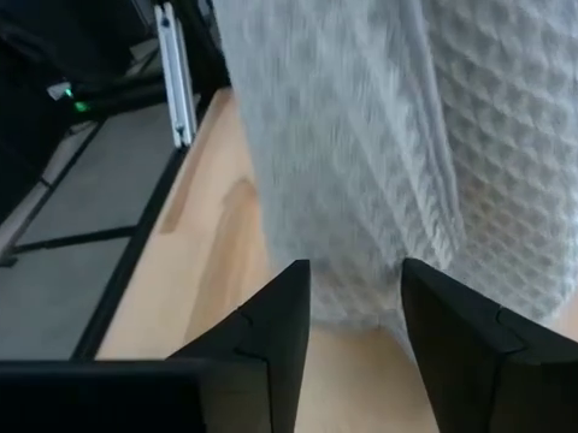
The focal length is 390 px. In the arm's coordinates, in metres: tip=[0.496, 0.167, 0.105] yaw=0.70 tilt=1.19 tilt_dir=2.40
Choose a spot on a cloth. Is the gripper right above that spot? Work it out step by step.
Cloth: at (434, 107)
Spot straight below the gripper: (423, 417)
Offset right in the image ~ 0.029 m
Offset up in the image ~ 0.029 m
Image right, in the arm's axes = (cos(yaw), sin(yaw)) = (cos(0.70), sin(0.70)) = (0.765, 0.644)
Image up, in the arm's axes = (-sin(yaw), cos(yaw)) = (-0.644, 0.765)
Move = offset right * image right + offset up * image up = 0.029 * (0.765, 0.644) + 0.029 * (-0.644, 0.765) = (0.004, 0.041) m
Goal = tip + move = (0.496, 0.167) + (0.004, 0.041) = (0.500, 0.208) m
Distance to move = sqrt(0.004**2 + 0.041**2) = 0.041 m
Lined up (within 0.02 m)? 0.041 >= 0.02, so no
